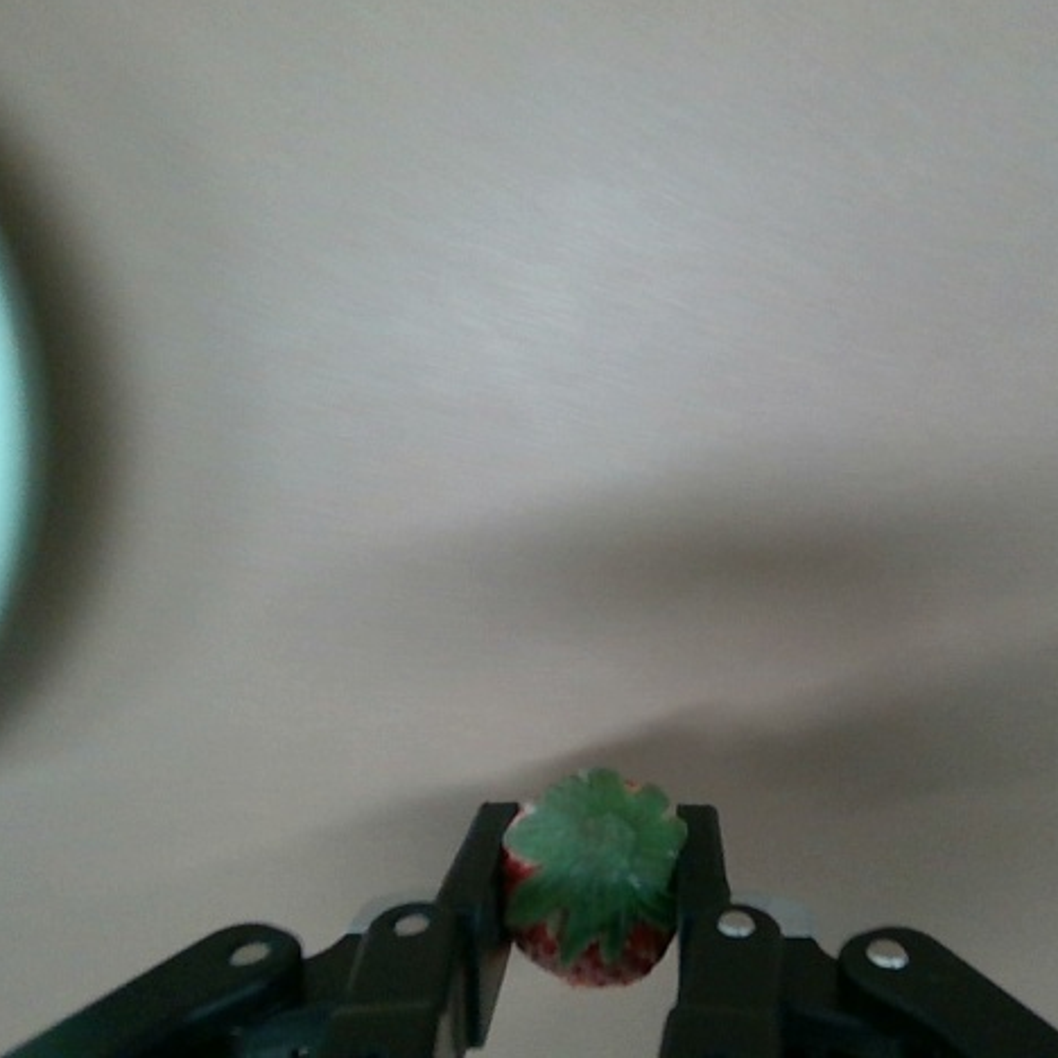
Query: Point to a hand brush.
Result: Hand brush not visible.
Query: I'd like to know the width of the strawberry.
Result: 2.7 centimeters.
